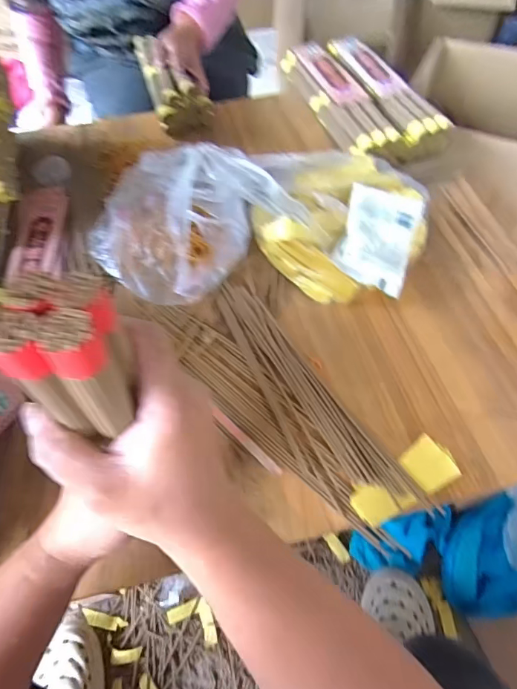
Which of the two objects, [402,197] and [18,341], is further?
[402,197]

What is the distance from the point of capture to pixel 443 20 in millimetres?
1373

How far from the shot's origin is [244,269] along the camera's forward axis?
1.903 ft

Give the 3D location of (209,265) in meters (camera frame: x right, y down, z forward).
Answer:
(-0.065, -0.105, 0.575)

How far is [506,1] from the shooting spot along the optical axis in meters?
1.313

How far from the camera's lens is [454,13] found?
1.361 m

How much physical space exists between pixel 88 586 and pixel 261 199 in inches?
18.15

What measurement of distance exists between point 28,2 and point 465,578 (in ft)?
4.550

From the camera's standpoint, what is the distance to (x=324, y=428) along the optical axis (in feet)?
1.534

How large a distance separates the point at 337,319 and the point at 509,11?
4.637ft

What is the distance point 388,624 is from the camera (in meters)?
0.671

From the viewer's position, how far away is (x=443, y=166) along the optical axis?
0.685m

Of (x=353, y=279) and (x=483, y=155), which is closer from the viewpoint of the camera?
(x=353, y=279)

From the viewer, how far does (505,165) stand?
0.831 m

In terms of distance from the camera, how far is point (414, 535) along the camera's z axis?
2.474 ft

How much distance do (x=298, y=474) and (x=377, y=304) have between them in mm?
247

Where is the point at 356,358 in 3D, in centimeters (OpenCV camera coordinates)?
(11.8, 1.7, 52.6)

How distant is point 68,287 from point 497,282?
1.842 ft

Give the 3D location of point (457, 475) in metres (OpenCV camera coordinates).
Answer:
(0.201, 0.133, 0.441)

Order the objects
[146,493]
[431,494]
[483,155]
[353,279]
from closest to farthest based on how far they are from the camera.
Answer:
[146,493] < [431,494] < [353,279] < [483,155]

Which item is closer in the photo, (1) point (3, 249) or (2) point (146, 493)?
(2) point (146, 493)

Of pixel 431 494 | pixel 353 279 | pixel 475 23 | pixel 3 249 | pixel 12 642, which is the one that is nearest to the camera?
pixel 12 642

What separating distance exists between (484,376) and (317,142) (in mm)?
510
